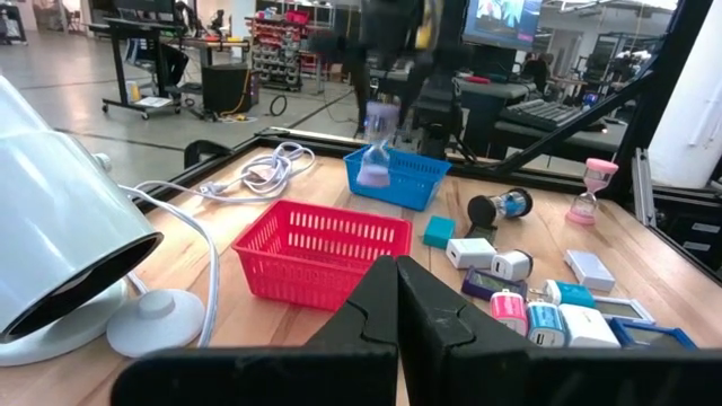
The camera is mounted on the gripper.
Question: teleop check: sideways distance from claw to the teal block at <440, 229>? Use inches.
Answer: Right 3 inches.

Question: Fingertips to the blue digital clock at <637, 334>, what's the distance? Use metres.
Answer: Around 0.34 metres.

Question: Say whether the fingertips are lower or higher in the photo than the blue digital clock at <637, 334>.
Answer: Higher.

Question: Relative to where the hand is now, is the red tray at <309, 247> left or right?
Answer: Left.

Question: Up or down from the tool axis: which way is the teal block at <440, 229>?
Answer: Down.

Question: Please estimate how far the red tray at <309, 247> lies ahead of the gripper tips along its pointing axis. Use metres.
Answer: Around 0.28 metres.

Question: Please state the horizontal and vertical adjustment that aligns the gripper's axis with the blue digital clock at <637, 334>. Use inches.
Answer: Right 9 inches / down 7 inches.

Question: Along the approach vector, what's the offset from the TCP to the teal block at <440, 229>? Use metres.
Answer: Around 0.34 metres.

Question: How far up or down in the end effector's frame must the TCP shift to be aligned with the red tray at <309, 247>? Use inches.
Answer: Down 5 inches.

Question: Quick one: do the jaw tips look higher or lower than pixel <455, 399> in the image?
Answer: Higher.

